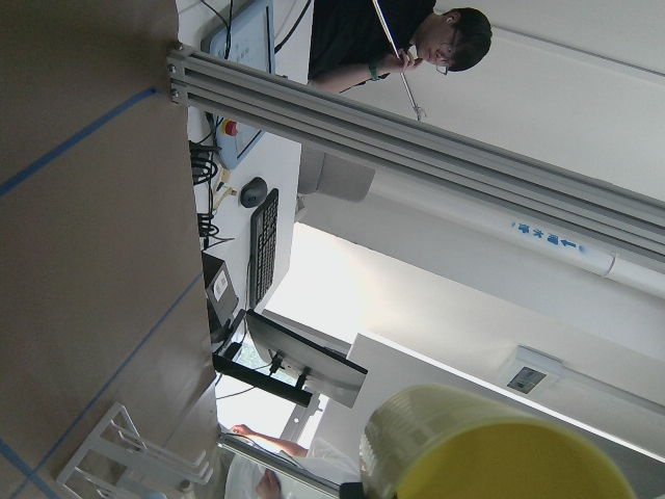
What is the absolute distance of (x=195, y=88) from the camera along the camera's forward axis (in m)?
0.625

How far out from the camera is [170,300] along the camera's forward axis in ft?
2.835

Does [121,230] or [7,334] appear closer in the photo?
[7,334]

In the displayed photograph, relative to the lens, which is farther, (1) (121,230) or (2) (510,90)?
(2) (510,90)

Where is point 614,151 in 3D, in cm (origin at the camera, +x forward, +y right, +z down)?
(247.6, 144.6, -51.9)

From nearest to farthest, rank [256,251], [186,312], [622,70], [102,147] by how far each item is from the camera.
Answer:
[102,147], [186,312], [256,251], [622,70]

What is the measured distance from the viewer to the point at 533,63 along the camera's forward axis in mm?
2337

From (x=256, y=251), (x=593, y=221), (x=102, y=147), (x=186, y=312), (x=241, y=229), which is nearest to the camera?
(x=593, y=221)

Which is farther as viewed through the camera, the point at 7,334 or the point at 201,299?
the point at 201,299

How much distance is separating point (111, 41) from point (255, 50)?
0.573 meters

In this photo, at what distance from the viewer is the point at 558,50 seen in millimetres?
2253

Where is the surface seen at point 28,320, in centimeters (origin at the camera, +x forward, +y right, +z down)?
(54.4, -34.4, 7.7)

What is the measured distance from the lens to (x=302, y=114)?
582 millimetres

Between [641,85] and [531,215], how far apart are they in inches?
86.27

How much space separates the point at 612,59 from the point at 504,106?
52.2 centimetres

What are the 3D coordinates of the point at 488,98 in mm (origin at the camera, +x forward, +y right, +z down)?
(2543, 820, -811)

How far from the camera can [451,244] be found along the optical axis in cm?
251.4

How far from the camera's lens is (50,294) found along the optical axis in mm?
562

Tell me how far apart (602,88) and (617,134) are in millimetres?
265

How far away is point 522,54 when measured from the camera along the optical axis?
232.7 cm

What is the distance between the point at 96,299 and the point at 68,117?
26.3 centimetres

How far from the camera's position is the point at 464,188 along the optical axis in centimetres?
55.4

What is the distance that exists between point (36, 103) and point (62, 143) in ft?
0.191
